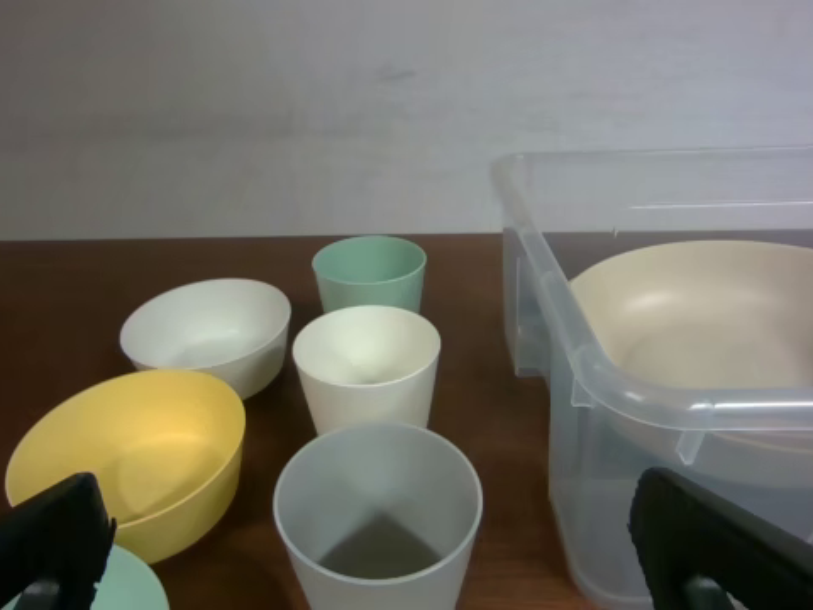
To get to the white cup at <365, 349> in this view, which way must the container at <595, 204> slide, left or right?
Left

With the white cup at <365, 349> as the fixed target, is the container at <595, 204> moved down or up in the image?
Down

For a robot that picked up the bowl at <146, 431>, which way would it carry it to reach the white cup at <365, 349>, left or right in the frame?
Right

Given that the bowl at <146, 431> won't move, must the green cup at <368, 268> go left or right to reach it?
Left

